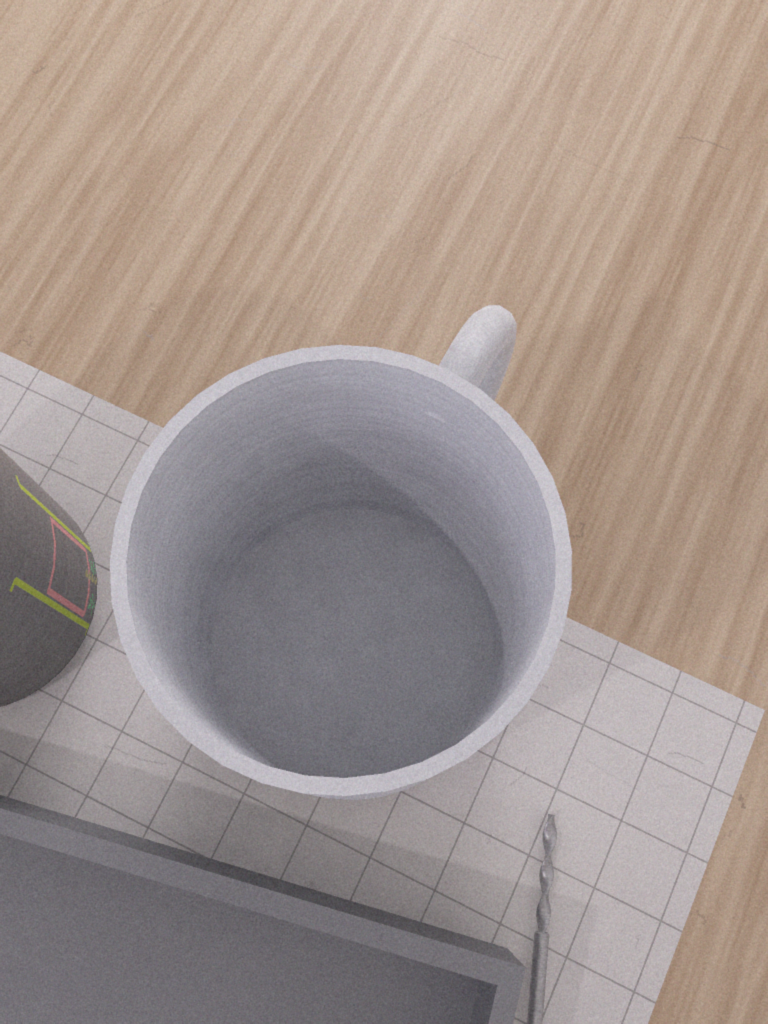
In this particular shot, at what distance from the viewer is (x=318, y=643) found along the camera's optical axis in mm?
291

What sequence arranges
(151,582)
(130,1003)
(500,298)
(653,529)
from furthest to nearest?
1. (500,298)
2. (653,529)
3. (130,1003)
4. (151,582)

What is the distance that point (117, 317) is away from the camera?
32.3cm

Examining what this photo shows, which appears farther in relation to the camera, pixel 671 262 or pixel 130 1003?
pixel 671 262

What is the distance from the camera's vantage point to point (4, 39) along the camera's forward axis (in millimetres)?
352

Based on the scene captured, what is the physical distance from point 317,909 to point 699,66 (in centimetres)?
29.6

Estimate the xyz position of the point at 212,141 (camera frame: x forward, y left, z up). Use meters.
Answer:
(0.341, 0.057, 0.123)

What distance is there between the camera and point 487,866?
0.279 m

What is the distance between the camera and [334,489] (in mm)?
283

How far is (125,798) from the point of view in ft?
0.928

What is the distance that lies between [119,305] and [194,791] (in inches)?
5.95

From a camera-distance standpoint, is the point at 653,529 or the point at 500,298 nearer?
the point at 653,529

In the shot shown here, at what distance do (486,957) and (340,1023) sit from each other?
0.051 metres

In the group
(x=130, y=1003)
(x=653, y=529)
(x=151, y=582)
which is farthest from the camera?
(x=653, y=529)

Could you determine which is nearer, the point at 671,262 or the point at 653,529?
the point at 653,529

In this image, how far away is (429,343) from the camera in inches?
12.68

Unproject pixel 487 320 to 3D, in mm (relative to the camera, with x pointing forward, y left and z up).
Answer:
(223, -22, 41)

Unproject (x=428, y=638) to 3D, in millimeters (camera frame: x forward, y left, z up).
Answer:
(292, -13, -36)

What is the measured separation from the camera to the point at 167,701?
0.183m

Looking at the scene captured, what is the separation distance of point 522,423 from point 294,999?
0.174 meters

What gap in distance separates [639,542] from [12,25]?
0.273 metres

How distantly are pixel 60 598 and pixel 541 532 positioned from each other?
0.424 ft

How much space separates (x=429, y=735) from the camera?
0.285 meters
